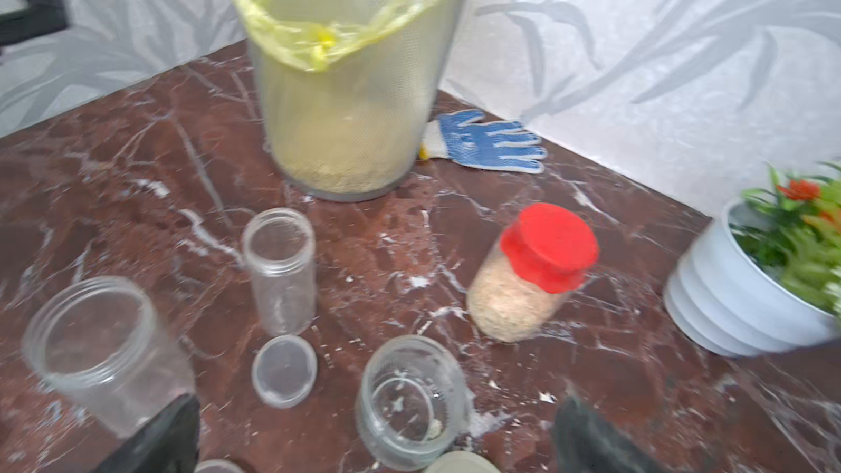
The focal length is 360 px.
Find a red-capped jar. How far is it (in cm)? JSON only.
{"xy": [542, 254], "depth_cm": 27.7}
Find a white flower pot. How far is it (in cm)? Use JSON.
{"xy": [729, 305], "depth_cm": 33.8}
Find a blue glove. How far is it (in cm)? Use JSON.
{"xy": [493, 145], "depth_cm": 57.3}
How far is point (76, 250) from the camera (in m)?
0.383
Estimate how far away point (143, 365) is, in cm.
23.3
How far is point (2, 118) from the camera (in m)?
0.526
